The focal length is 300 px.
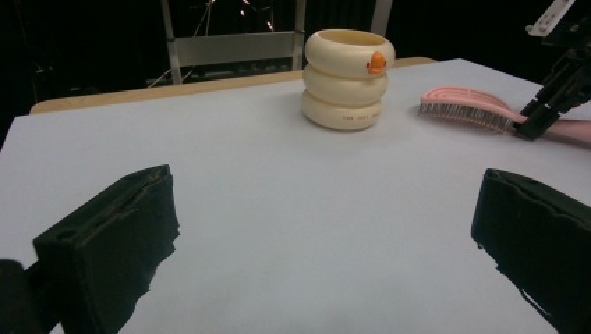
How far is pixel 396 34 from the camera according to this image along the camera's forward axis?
1441mm

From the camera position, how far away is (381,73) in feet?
1.058

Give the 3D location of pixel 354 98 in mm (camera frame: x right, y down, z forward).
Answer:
(66, -77, 336)

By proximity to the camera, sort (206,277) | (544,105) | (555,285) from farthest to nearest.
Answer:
(544,105), (206,277), (555,285)

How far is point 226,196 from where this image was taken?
0.258 m

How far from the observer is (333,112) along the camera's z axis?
350 mm

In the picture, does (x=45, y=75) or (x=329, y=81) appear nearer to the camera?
(x=329, y=81)

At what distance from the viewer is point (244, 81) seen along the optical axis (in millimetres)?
537

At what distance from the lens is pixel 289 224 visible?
0.236 meters

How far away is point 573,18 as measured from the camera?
0.318 metres

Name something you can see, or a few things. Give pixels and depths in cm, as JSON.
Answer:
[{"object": "cream ringed cup", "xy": [349, 78], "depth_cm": 32.7}]

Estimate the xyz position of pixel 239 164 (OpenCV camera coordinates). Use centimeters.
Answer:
(-5.6, -0.2, 29.7)

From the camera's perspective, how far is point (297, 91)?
463 millimetres

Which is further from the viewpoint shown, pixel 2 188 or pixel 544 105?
pixel 544 105

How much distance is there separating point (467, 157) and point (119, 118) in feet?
1.323

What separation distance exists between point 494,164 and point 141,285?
360 mm

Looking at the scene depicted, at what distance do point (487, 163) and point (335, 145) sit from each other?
0.545 ft

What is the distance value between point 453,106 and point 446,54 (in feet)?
3.351
